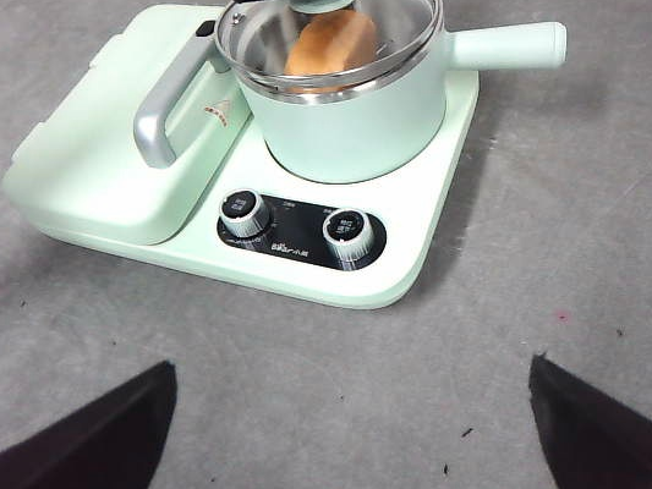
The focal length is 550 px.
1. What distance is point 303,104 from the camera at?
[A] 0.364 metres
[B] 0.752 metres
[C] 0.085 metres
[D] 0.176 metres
A
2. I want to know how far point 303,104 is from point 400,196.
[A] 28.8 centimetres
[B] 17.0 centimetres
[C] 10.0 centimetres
C
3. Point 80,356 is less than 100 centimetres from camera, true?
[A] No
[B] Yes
B
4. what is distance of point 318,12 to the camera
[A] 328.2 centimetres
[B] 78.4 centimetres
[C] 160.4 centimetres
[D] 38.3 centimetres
D
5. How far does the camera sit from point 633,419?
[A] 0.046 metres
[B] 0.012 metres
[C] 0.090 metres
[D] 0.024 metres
C
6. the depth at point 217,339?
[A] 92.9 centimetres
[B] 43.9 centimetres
B
